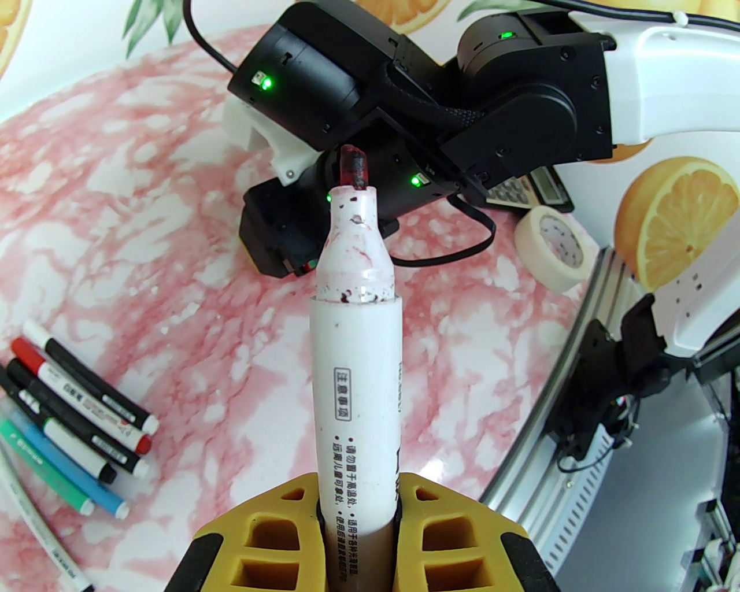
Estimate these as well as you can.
Operator: Need the farther of pixel (x=245, y=37) and the white-barrelled marker pen seen at (x=356, y=393) from the camera.
A: the white-barrelled marker pen seen at (x=356, y=393) B: pixel (x=245, y=37)
Robot: B
Operator: The white-barrelled marker pen seen at (x=356, y=393) and pixel (x=495, y=87): distance?
A: 126 millimeters B: 63 millimeters
Robot: A
Operator: Which of pixel (x=488, y=330) and pixel (x=329, y=54) is at the front, depth-wise?
A: pixel (x=488, y=330) B: pixel (x=329, y=54)
Robot: B
